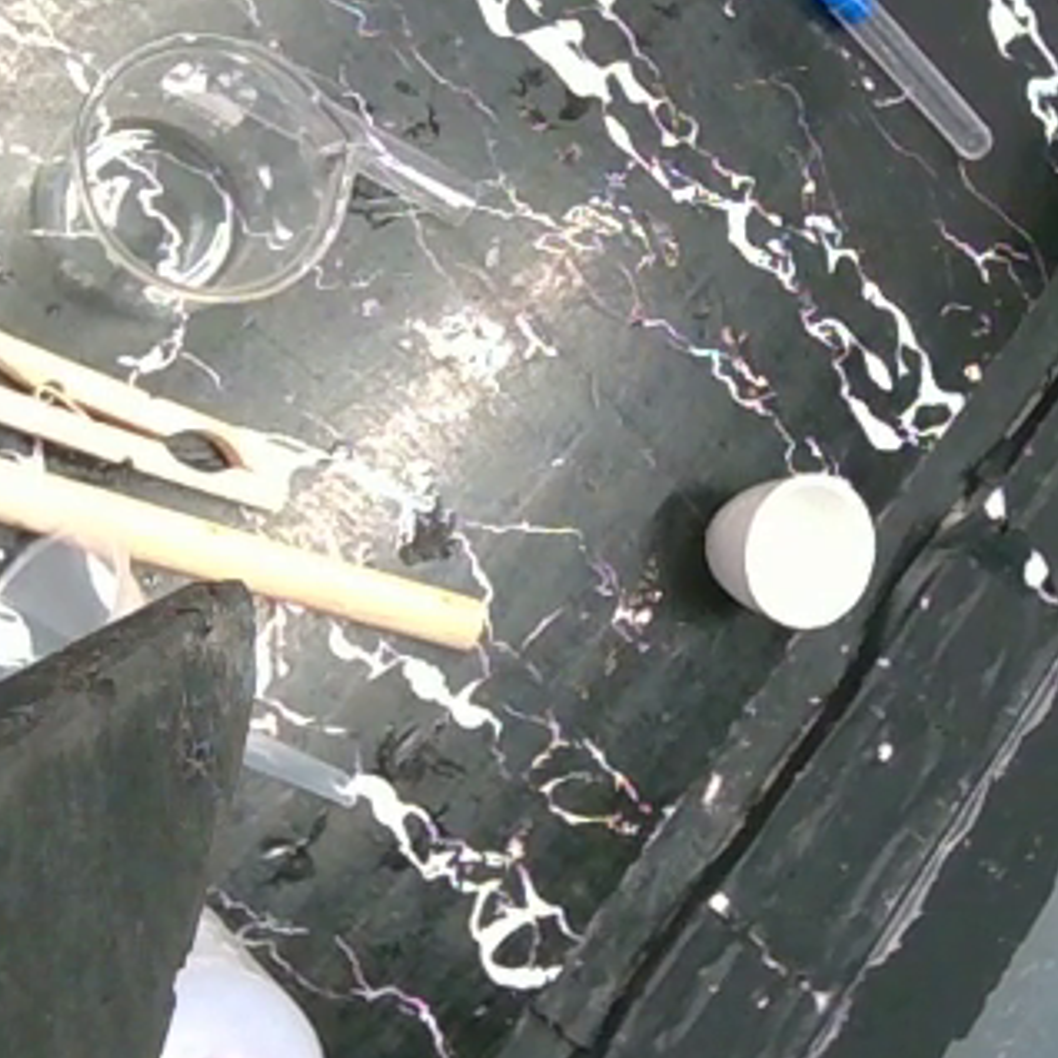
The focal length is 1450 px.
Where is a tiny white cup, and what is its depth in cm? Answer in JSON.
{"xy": [793, 530], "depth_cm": 42.0}
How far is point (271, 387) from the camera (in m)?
0.378
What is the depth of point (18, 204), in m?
0.346
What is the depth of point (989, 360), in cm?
51.6
